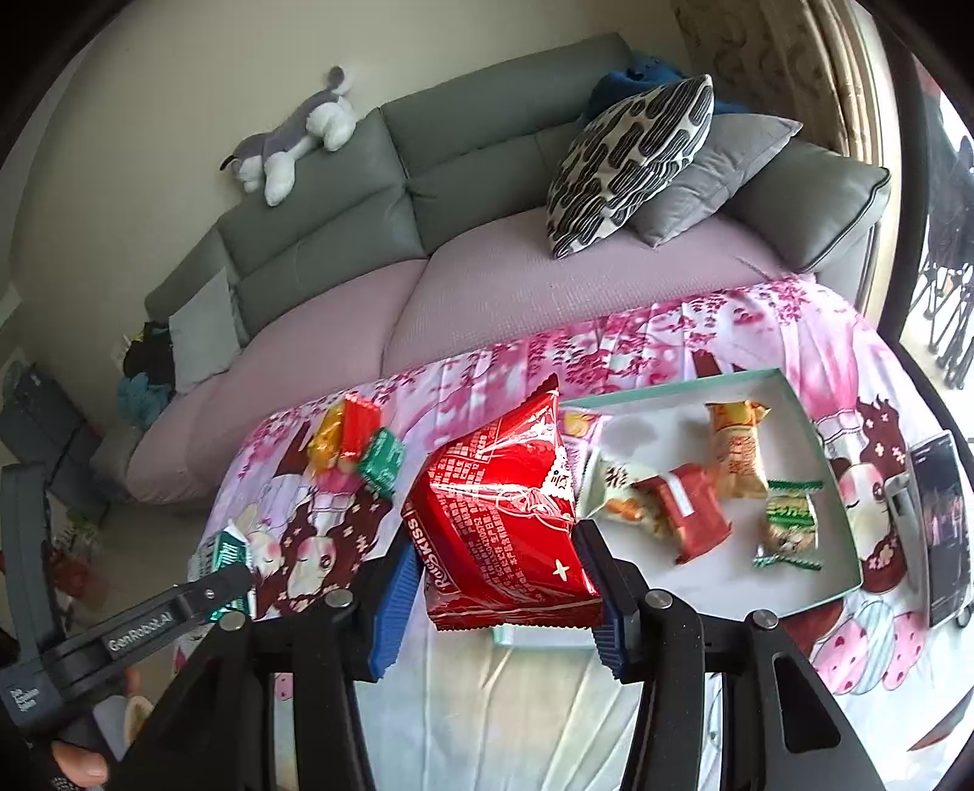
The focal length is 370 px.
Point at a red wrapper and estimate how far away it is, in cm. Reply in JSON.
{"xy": [488, 512], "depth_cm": 10.0}
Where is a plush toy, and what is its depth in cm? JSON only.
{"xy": [255, 157], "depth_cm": 88.5}
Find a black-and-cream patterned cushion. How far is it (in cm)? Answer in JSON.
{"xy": [630, 152], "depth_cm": 43.3}
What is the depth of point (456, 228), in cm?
94.5
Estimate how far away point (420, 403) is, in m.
0.508
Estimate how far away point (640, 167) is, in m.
0.443
